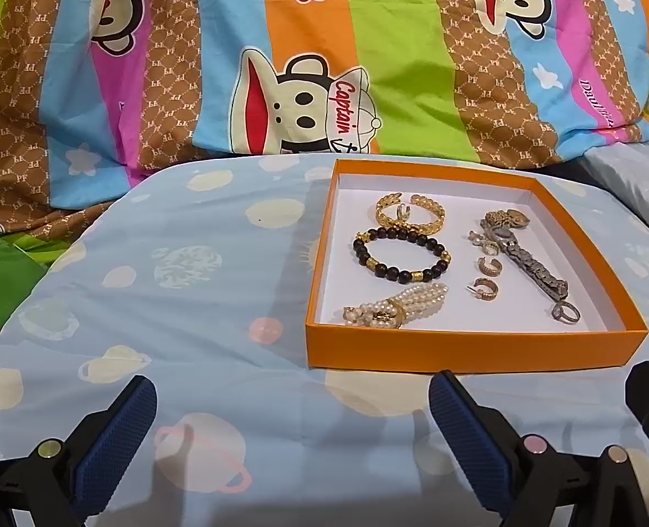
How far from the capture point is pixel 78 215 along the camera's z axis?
0.43 metres

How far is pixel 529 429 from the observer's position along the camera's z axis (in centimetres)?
12.8

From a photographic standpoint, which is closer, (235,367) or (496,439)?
(496,439)

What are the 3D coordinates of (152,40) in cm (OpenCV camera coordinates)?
(-28.5, -39.5, 44.4)

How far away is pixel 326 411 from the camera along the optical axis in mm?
145

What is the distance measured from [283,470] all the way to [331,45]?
51.1 centimetres

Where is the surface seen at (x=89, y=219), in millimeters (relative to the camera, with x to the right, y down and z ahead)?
(-367, -74, 441)

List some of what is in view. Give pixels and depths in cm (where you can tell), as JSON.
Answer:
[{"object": "silver ring", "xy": [565, 314]}, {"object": "gold leaf bangle", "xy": [412, 208]}, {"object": "pearl bracelet", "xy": [395, 307]}, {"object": "silver watch", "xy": [528, 265], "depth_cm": 21.8}, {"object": "shallow orange box", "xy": [473, 354], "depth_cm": 14.7}, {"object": "black bead bracelet", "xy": [401, 254]}]

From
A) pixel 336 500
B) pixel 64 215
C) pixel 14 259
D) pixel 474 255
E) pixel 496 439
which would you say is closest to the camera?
pixel 496 439

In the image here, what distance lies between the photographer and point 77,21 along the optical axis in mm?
304

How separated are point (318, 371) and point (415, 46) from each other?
0.49 metres

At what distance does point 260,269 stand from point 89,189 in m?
0.42

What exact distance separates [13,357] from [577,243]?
1.412 ft

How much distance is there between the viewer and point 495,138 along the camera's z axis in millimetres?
438

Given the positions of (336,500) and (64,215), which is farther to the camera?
(64,215)

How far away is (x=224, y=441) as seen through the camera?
13.2cm

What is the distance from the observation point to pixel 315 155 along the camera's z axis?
15.48 inches

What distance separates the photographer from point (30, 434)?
0.381 ft
